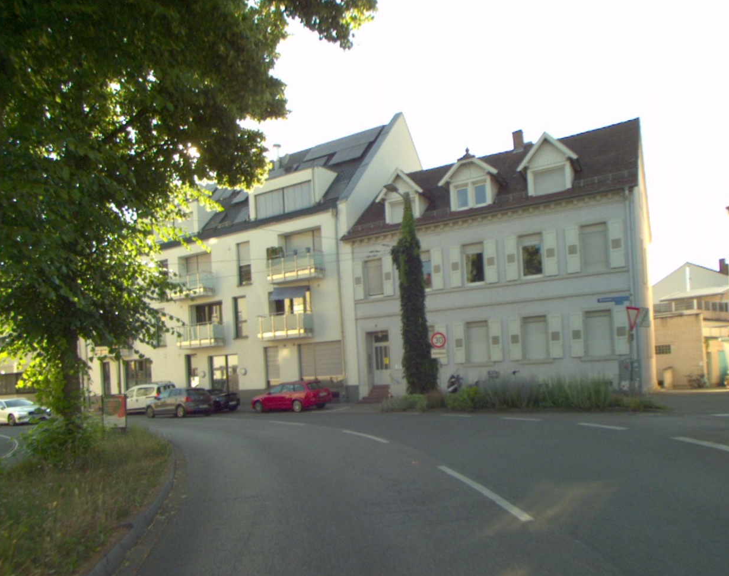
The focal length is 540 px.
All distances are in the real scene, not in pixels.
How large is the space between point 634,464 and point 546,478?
1.60 m

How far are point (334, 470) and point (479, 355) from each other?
17303 mm

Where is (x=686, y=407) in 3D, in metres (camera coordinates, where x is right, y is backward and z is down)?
(9.97, -16.55, 3.74)

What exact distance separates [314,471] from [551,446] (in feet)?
14.6

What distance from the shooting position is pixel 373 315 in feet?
89.7

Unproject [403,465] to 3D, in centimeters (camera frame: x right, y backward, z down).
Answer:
(62, -872, 297)

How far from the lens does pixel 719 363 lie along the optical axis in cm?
4259

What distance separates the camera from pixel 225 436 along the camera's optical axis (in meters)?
14.7

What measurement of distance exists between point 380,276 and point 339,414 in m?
8.39

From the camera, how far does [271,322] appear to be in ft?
95.7

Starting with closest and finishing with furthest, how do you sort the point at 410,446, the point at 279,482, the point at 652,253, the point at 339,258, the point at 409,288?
the point at 279,482
the point at 410,446
the point at 409,288
the point at 339,258
the point at 652,253

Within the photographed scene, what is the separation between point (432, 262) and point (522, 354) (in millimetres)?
6047

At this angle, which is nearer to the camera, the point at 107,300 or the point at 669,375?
the point at 107,300

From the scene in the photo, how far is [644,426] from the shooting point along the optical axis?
39.5 feet

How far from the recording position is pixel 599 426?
40.2 feet

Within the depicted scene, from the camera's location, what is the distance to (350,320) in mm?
27911

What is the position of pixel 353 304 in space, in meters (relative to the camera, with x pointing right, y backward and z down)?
(-0.65, -27.93, 0.92)

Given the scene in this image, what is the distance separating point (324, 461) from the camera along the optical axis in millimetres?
9417

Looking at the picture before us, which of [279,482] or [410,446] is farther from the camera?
[410,446]

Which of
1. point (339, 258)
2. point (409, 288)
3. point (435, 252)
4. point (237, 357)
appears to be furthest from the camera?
point (237, 357)

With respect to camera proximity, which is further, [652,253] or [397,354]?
[652,253]

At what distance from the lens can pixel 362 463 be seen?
8948 mm

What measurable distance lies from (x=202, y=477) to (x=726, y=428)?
34.3 feet
